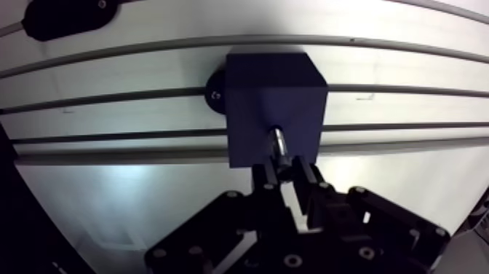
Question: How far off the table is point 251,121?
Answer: 68 mm

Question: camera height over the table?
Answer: 245 mm

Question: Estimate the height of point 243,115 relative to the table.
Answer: 68 mm

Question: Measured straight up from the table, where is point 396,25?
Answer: 0 mm

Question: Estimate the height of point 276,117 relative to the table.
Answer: 68 mm

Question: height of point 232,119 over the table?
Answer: 68 mm

